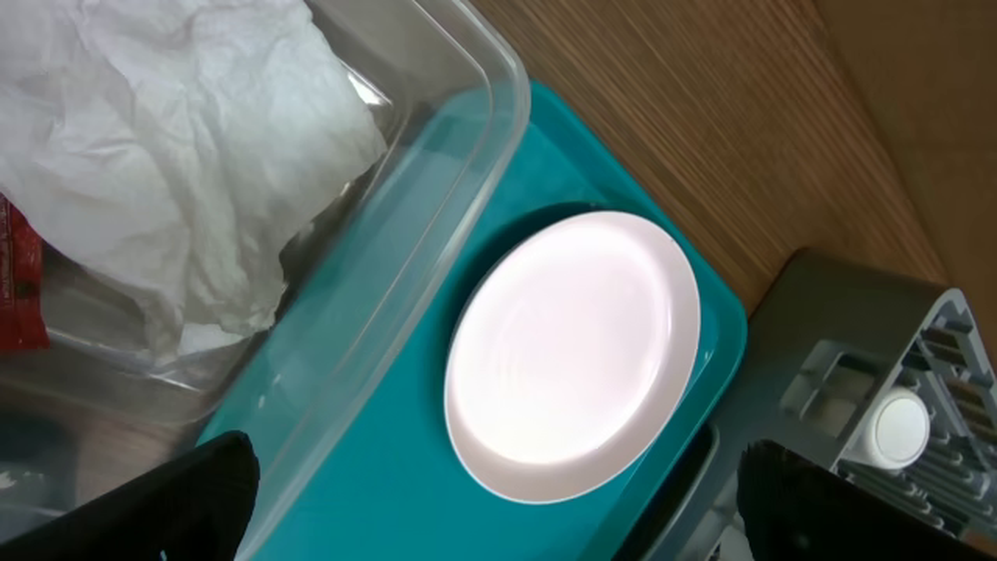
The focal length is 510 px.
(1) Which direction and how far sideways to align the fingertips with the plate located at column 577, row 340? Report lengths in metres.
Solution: Right: 0.049m.
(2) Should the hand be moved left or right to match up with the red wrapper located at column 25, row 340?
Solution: Left.
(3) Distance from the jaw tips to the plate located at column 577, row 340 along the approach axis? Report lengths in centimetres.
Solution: 20.1cm.
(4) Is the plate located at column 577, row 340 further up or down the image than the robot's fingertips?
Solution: Up.
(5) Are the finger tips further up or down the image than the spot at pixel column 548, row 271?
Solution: Down.
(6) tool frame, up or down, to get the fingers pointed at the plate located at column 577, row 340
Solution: Down.
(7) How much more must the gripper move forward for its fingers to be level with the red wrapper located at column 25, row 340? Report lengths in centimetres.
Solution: 6.2cm.
